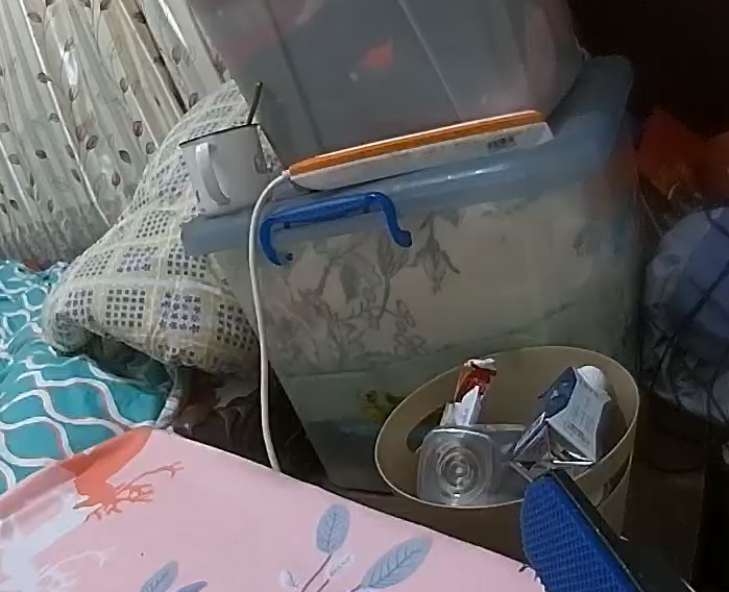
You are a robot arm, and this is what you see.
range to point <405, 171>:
55.8 centimetres
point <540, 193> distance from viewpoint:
52.1 centimetres
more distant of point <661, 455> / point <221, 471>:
point <661, 455>
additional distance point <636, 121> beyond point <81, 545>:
71.1 centimetres
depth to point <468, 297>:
58.6 centimetres
